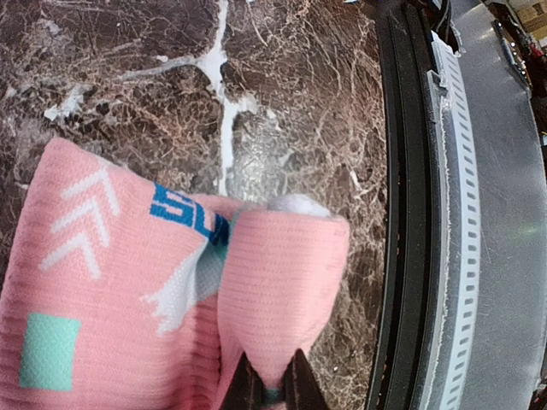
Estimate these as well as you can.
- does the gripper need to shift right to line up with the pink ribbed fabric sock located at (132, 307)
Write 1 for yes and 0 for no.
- 0
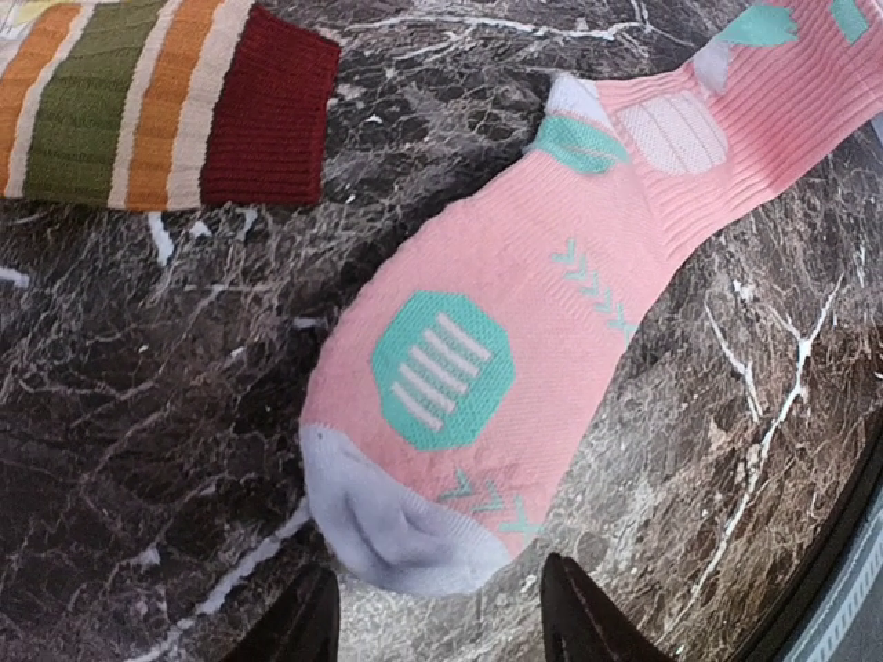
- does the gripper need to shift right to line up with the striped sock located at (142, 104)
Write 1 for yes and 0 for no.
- 0
